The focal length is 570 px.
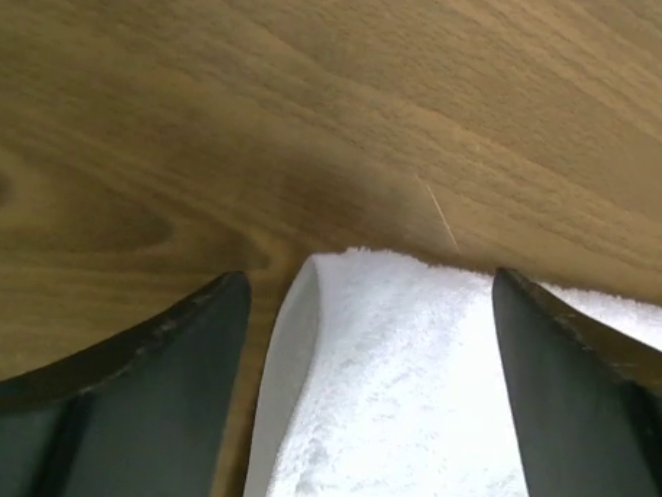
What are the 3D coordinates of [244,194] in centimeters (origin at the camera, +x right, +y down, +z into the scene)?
(-2.3, -1.5, 15.1)

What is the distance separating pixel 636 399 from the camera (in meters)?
0.068

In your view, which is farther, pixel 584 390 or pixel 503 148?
pixel 503 148

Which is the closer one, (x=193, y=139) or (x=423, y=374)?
(x=193, y=139)

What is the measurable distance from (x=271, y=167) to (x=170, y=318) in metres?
0.057

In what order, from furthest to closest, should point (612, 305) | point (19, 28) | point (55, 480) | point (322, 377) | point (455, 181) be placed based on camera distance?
point (612, 305) > point (455, 181) > point (322, 377) > point (19, 28) > point (55, 480)

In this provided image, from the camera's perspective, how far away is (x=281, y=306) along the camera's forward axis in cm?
16.2

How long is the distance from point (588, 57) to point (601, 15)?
0.051ft

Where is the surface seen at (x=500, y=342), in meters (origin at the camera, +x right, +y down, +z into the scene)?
(0.042, 0.023, 0.139)

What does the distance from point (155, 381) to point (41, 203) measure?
2.52 inches

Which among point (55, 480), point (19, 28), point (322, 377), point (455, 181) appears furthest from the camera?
point (455, 181)

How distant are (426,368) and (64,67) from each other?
12.3 cm

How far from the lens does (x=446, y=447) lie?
0.177 metres

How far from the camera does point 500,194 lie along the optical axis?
18.7 centimetres

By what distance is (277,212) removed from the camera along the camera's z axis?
0.156 metres

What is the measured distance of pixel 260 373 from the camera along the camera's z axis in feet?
0.541

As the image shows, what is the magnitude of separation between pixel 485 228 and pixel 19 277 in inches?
5.31

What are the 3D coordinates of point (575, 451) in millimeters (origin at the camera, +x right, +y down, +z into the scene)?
(39, 32, 89)

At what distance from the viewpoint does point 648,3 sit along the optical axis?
7.75 inches

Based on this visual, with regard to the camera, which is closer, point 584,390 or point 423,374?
point 584,390

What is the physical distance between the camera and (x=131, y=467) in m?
0.084

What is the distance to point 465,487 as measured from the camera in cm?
18.3
